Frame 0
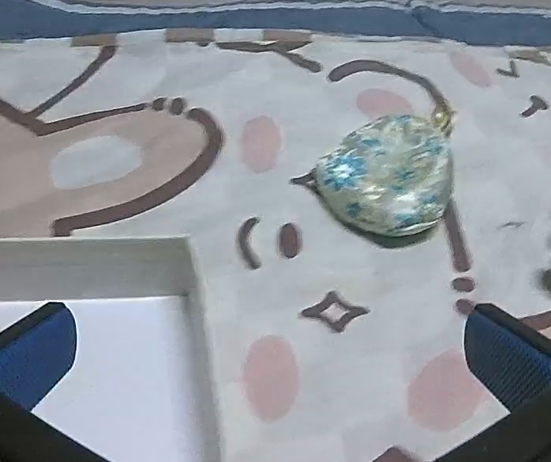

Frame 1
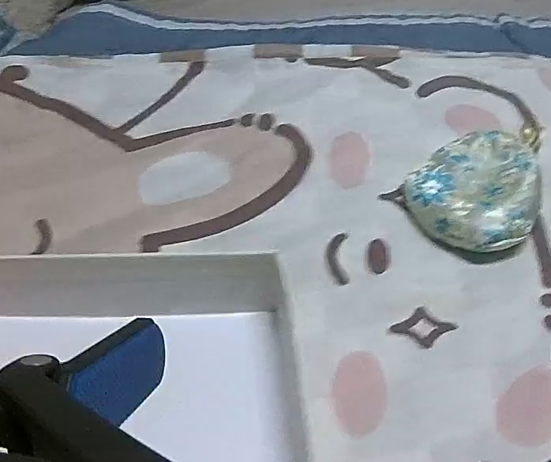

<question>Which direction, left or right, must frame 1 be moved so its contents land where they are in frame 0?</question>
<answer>left</answer>
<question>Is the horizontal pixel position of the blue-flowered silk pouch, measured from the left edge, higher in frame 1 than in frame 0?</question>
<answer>yes</answer>
